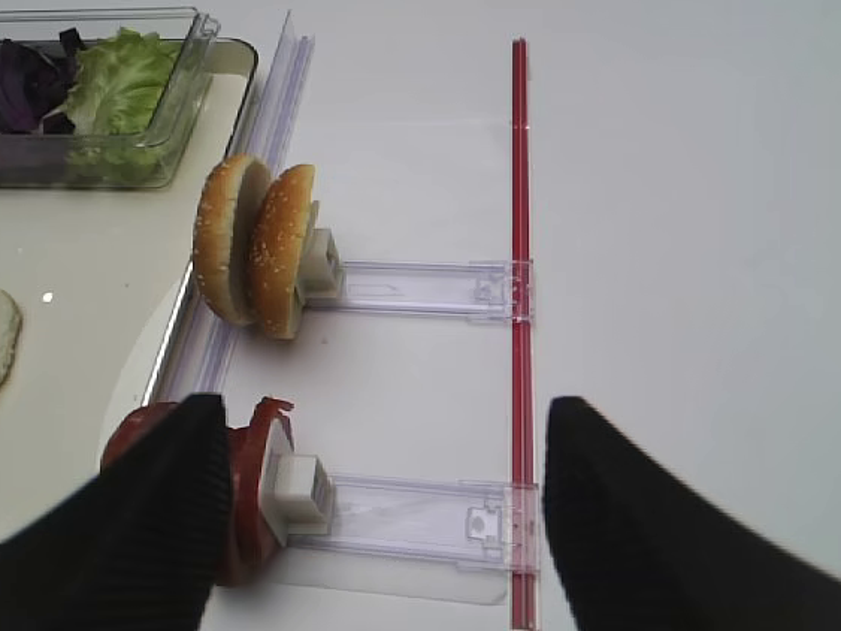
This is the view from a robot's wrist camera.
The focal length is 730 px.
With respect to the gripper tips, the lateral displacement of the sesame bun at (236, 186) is 71 mm to the left.
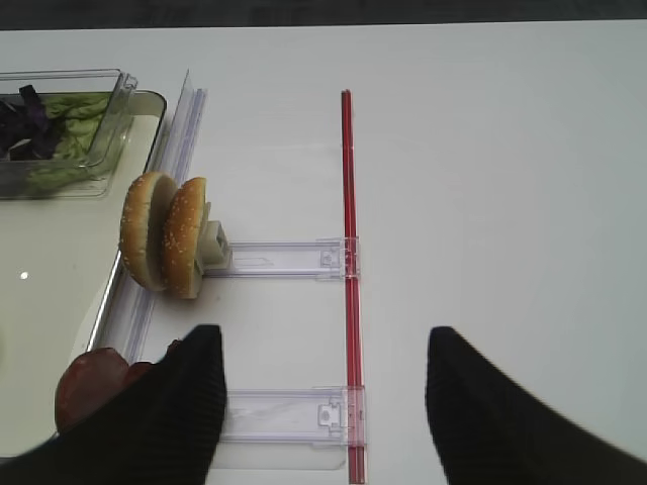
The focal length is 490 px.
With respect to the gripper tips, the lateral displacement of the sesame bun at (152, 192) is 118 mm to the left.
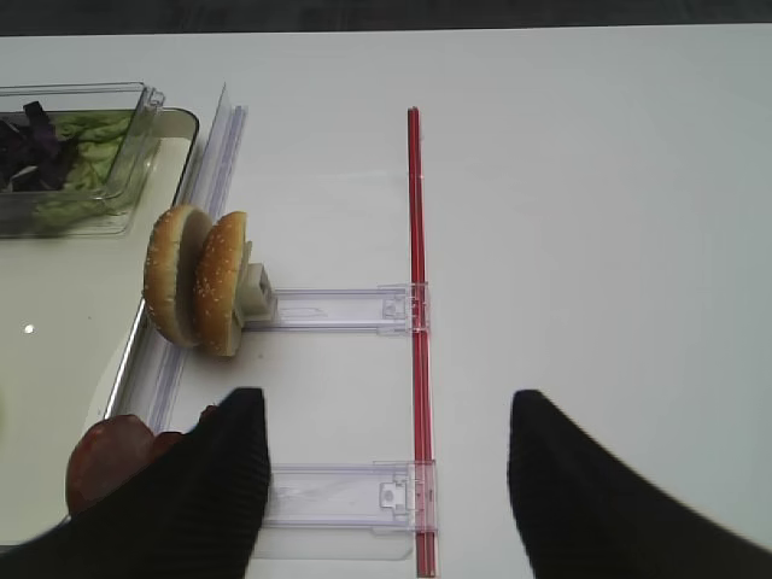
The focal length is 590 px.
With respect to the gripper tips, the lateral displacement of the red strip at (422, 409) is 22 mm to the right.
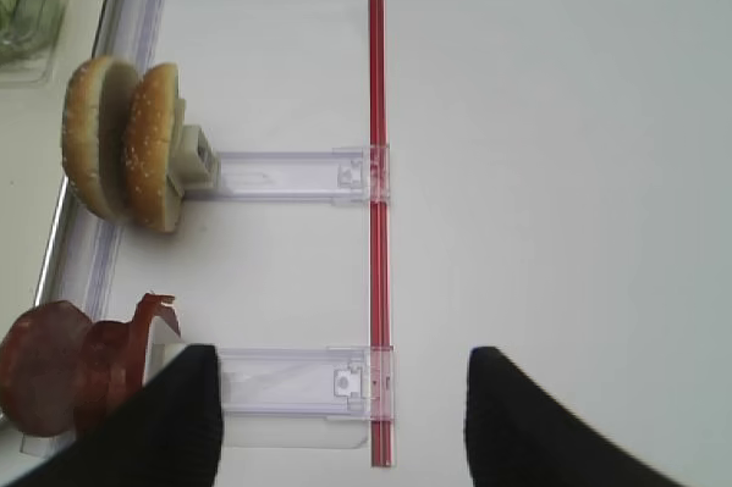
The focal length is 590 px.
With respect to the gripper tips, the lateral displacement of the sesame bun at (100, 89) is 117 mm to the left.
